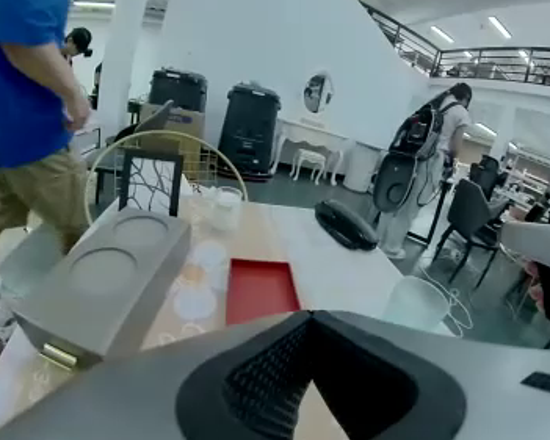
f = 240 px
Camera distance of the spot at (271, 218)? The camera is 0.58 metres from the spot at (271, 218).
Camera distance of the red tray near (264, 292)? The camera is 0.36 metres from the red tray near (264, 292).
Camera distance of the spot at (491, 187)? The camera is 2.08 metres from the spot at (491, 187).
Camera distance of the spot at (99, 202)? The camera is 1.63 metres from the spot at (99, 202).
Camera distance of the spot at (356, 328)? The camera is 0.09 metres from the spot at (356, 328).
Camera distance of the spot at (398, 97)? The camera is 3.20 metres from the spot at (398, 97).
